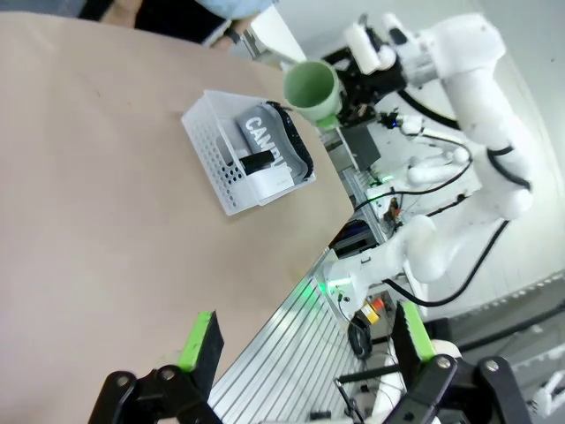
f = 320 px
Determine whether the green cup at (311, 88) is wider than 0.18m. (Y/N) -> N.
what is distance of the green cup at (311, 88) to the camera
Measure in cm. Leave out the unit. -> 51.4
